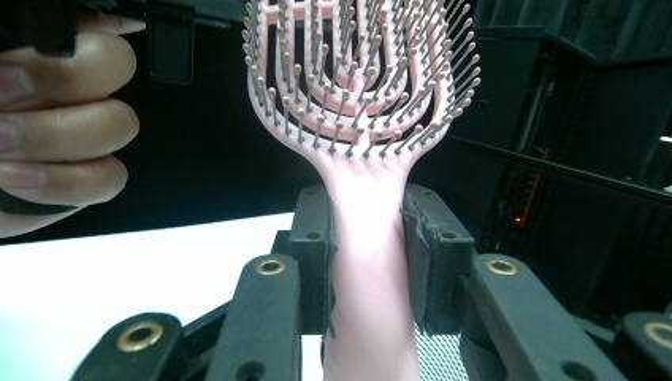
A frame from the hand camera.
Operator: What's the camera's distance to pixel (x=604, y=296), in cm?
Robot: 133.4
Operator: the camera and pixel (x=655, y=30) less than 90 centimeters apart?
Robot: nope
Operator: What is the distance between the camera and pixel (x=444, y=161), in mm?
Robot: 1495
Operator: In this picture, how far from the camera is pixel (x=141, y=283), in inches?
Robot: 13.0
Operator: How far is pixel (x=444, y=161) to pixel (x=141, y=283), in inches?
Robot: 53.4
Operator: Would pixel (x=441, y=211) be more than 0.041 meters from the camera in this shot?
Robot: yep
